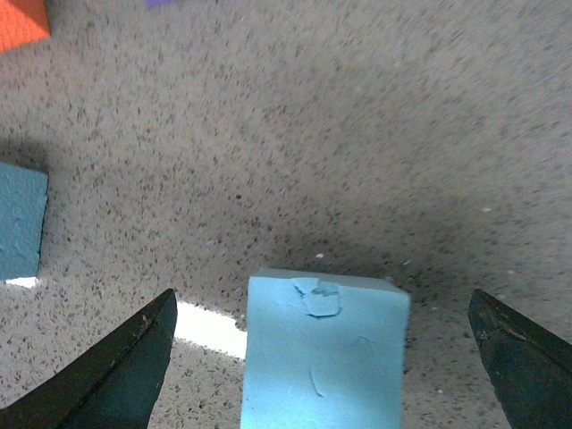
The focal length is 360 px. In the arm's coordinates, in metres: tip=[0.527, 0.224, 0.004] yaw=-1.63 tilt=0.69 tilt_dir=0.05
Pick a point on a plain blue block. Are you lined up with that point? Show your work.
Plain blue block: at (326, 346)
Where the gripper would land if lowered straight down: (314, 294)
Gap right in the image ~ 0.004 m
Gap up in the image ~ -0.017 m
Image right, in the arm's axes = (cos(yaw), sin(yaw)) = (cos(-1.63), sin(-1.63)) = (-0.059, -0.998)
Image up, in the arm's axes = (-sin(yaw), cos(yaw)) = (0.998, -0.059)
Move = gap right * image right + gap up * image up = 0.004 * (-0.059, -0.998) + (-0.017) * (0.998, -0.059) = (-0.017, -0.003) m
Goal = tip + move = (0.527, 0.224) + (-0.017, -0.003) = (0.510, 0.221) m
Distance to move = sqrt((-0.017)**2 + (-0.003)**2) = 0.017 m
Lined up (within 0.02 m)? 0.017 < 0.02, so yes
